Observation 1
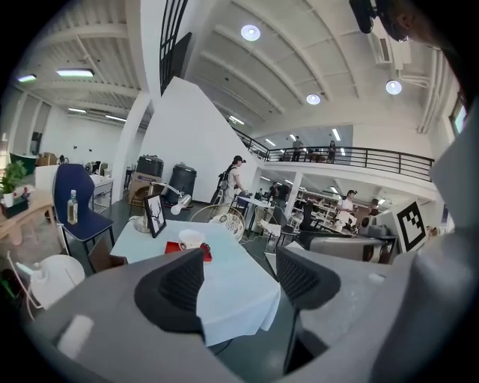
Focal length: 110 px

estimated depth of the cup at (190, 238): 1.5ft
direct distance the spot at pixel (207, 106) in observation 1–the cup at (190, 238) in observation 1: 12.5ft
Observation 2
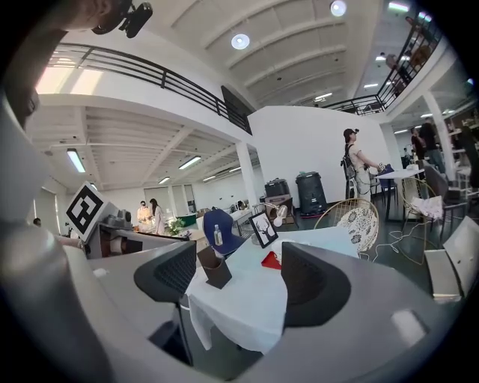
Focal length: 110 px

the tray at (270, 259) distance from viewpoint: 1.6ft
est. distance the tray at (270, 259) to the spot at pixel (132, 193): 20.9ft
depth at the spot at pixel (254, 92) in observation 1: 13.2ft
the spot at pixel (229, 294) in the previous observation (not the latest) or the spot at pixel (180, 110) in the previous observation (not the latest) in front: the spot at pixel (229, 294) in the previous observation (not the latest)
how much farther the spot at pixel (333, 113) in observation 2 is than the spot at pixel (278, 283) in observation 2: 6.2ft
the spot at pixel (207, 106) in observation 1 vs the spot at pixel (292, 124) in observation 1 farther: the spot at pixel (292, 124) in observation 1
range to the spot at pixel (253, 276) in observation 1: 1.4ft
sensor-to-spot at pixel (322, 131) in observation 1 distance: 12.8ft
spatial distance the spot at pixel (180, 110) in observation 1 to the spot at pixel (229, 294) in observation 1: 12.5ft
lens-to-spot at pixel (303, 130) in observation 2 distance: 8.9ft
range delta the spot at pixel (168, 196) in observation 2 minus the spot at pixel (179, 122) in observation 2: 11.9ft
